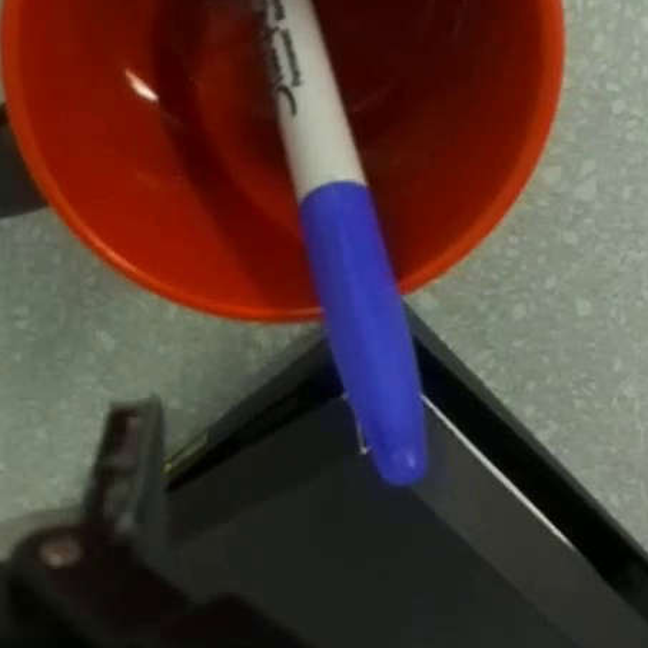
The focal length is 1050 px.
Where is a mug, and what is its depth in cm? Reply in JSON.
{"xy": [116, 65], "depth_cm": 22.0}
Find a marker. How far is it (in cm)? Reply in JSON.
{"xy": [355, 263], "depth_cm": 17.0}
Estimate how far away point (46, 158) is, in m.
0.17
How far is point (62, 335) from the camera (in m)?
0.29
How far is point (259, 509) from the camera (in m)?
0.24
